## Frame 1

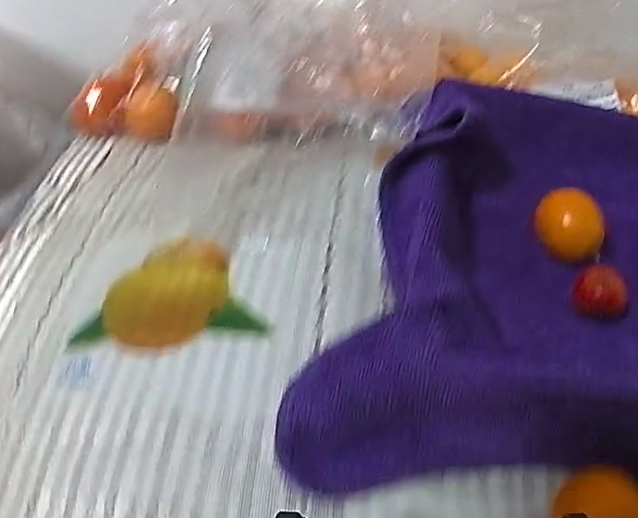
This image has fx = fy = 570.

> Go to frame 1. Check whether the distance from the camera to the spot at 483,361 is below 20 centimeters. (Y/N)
Y
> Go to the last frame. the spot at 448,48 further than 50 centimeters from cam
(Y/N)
N
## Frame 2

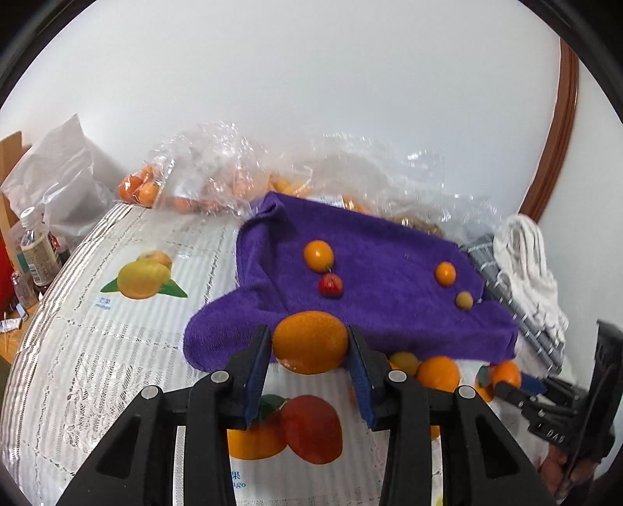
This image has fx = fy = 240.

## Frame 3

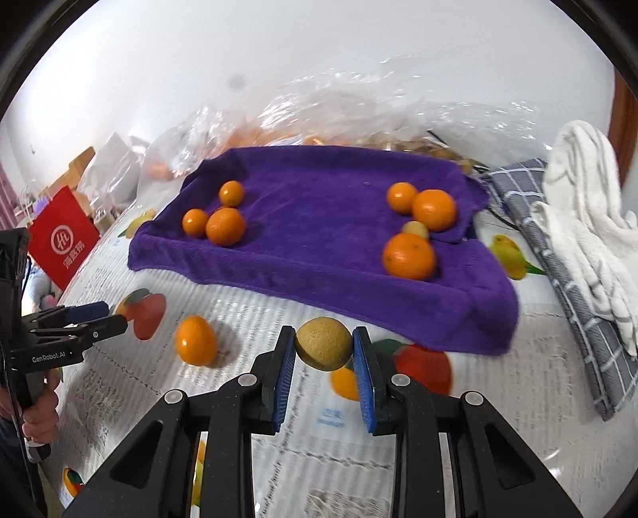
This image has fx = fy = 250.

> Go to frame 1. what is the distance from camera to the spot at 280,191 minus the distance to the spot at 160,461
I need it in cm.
approx. 11.0 centimeters
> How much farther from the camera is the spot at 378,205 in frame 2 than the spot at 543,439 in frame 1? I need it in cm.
19.2 centimeters
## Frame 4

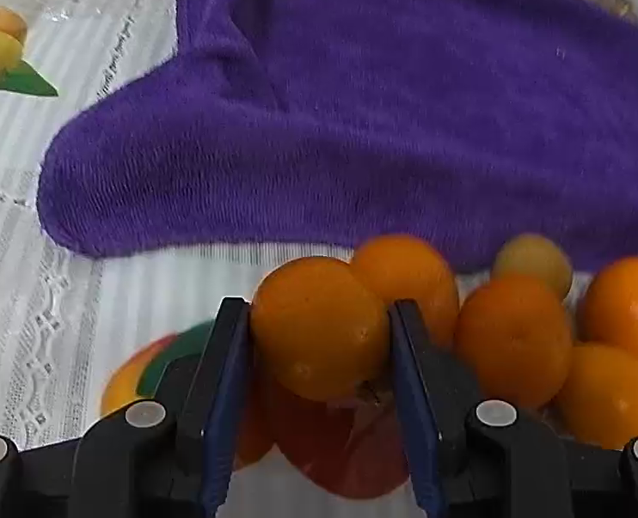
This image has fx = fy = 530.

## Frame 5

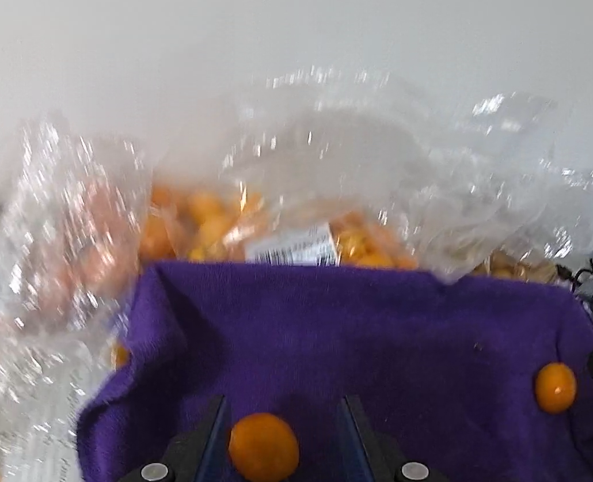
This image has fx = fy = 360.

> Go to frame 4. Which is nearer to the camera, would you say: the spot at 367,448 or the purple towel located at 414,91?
the spot at 367,448
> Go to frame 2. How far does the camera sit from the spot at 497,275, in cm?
approx. 33.9 centimeters
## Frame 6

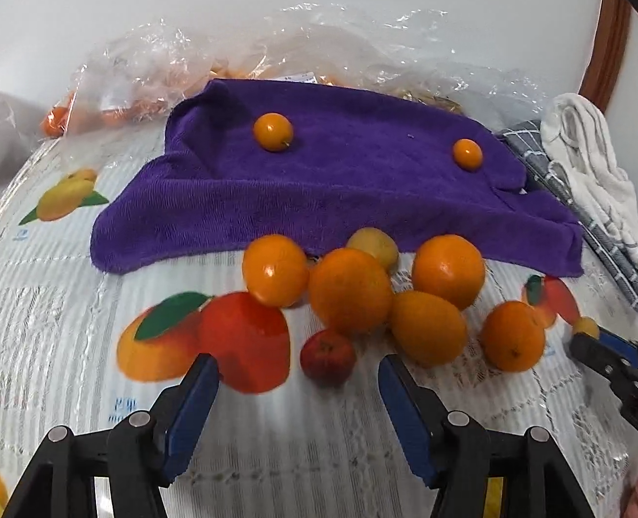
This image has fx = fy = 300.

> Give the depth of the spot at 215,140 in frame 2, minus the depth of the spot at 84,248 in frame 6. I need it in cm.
12.6 centimeters
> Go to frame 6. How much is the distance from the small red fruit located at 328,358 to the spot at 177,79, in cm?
approx. 30.6 centimeters
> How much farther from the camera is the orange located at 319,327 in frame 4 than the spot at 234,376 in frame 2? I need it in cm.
3.1 centimeters
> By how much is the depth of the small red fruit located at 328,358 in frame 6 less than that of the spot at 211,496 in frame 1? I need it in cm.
5.7 centimeters
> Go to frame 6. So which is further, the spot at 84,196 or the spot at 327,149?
the spot at 327,149
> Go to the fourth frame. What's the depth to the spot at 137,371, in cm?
approx. 13.0 centimeters
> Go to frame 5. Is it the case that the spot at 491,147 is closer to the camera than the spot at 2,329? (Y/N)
N
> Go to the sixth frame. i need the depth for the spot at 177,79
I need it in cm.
approx. 24.9 centimeters
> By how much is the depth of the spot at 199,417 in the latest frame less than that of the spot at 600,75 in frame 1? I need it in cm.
23.4 centimeters
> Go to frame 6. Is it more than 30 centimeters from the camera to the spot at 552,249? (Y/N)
N
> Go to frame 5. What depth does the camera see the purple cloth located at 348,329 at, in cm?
approx. 21.2 centimeters
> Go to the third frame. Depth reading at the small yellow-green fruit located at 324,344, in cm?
approx. 10.2 centimeters
